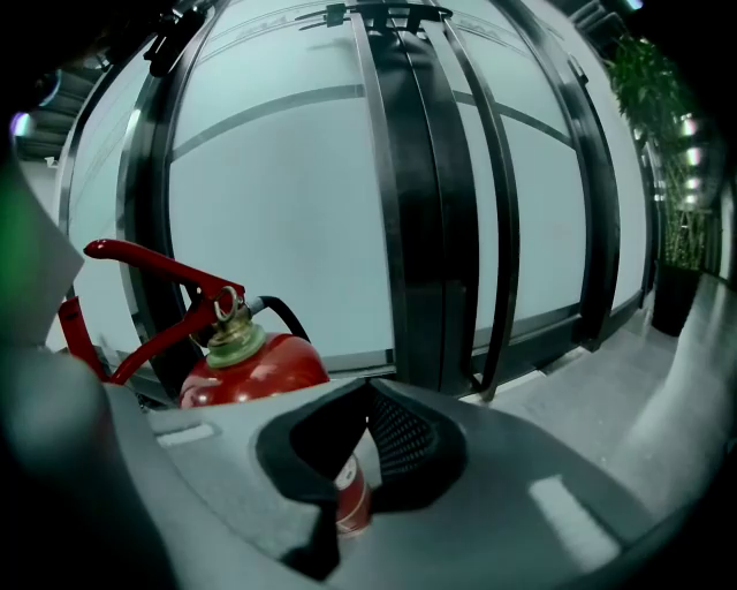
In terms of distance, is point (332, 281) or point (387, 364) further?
point (387, 364)

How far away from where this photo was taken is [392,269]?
27.9 centimetres

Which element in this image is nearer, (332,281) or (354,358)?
(332,281)

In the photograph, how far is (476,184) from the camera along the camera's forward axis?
33.1cm

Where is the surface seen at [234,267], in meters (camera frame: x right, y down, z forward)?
(-0.317, -0.058, 0.342)

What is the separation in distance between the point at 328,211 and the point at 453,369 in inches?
20.36

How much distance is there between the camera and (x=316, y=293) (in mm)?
370

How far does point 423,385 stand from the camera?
0.457m

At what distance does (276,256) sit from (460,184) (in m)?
0.436

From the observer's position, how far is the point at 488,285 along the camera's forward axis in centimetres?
39.2

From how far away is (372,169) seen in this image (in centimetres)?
31.5

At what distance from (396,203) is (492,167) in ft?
0.799

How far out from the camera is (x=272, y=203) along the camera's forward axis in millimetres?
317

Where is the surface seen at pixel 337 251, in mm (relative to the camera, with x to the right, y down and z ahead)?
(-68, -86, 352)

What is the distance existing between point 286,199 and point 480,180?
1.454ft

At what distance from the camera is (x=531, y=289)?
0.414 metres
